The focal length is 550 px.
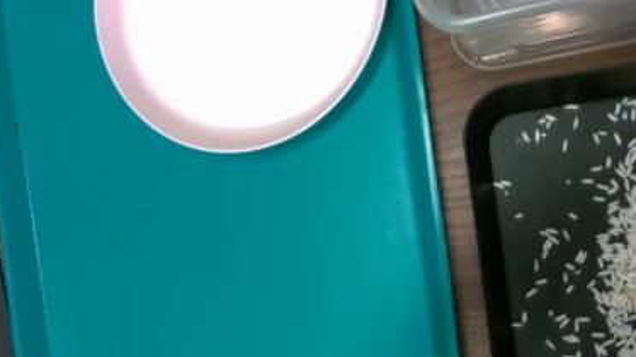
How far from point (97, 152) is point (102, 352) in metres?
0.137

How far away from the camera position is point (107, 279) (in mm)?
383

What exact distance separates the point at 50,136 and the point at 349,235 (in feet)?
0.742

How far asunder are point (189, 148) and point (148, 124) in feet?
0.112

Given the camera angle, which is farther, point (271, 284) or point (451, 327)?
point (271, 284)

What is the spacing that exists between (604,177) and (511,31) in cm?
10.1

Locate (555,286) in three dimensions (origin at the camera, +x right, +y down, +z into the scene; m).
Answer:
(0.127, 0.058, 0.283)

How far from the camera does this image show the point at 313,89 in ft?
1.087

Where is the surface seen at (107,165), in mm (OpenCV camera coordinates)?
(-140, -8, 384)

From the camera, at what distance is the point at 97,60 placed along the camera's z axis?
1.271ft

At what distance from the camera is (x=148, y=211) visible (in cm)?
37.2

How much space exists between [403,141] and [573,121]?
92 millimetres

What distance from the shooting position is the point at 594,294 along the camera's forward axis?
0.906ft

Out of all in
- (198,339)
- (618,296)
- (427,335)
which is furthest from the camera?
(198,339)

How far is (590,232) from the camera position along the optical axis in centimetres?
27.7

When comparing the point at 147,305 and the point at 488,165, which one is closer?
the point at 488,165

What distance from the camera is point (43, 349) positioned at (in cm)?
39.8

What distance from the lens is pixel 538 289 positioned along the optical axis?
28.6 centimetres

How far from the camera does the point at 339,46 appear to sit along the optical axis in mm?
326

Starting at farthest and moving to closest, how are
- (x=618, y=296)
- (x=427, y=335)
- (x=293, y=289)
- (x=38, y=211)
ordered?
(x=38, y=211)
(x=293, y=289)
(x=427, y=335)
(x=618, y=296)

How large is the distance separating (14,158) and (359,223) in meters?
0.256

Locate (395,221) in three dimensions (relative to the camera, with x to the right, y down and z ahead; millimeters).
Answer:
(45, 25, 315)
